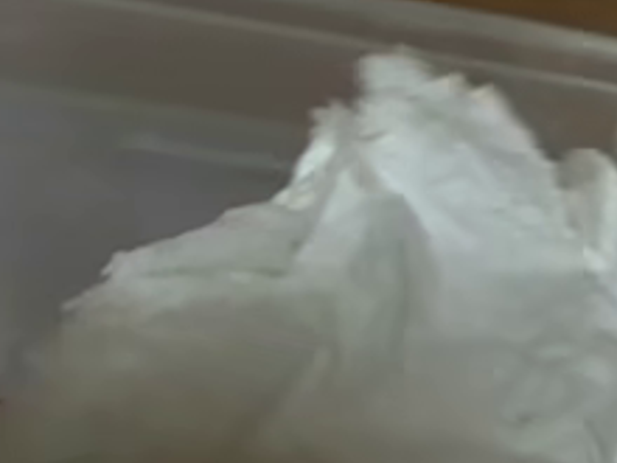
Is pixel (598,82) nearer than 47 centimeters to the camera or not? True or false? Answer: true
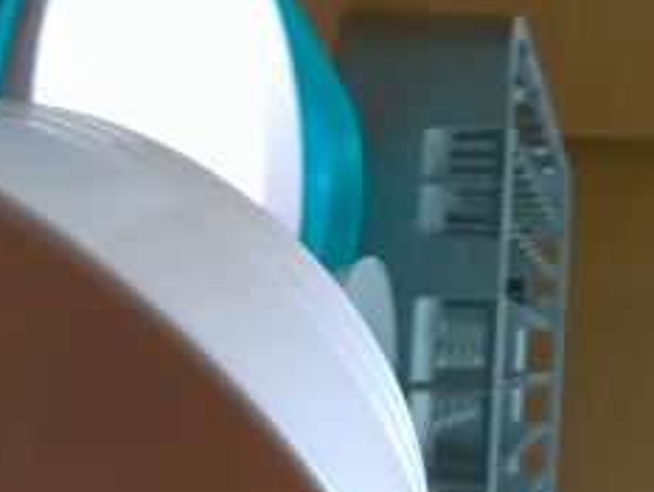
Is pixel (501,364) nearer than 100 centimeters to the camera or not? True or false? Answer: true
